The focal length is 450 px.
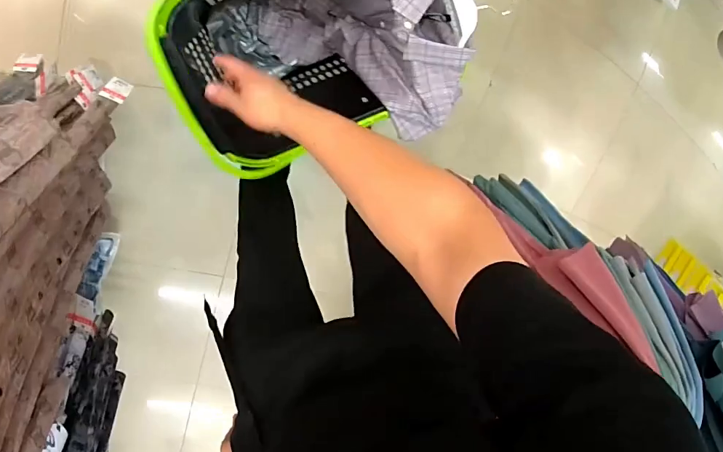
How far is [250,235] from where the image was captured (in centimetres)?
88.7

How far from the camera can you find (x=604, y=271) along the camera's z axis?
61.5 centimetres

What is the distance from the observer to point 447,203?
0.39 meters

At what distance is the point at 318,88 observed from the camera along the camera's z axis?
99.5cm

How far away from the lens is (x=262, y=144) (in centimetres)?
76.3

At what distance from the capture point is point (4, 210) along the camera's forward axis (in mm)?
275

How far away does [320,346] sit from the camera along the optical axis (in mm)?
617

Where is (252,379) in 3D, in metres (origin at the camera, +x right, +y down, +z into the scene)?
(-0.152, 0.217, 0.592)

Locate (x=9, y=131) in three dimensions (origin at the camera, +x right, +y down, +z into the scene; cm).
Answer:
(-29.2, -10.0, 29.3)

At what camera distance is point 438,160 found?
1.41m

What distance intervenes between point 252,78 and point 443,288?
36.1cm

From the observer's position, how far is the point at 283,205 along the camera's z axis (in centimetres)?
101.8

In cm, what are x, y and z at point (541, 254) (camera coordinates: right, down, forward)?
(30.3, 3.4, 70.8)
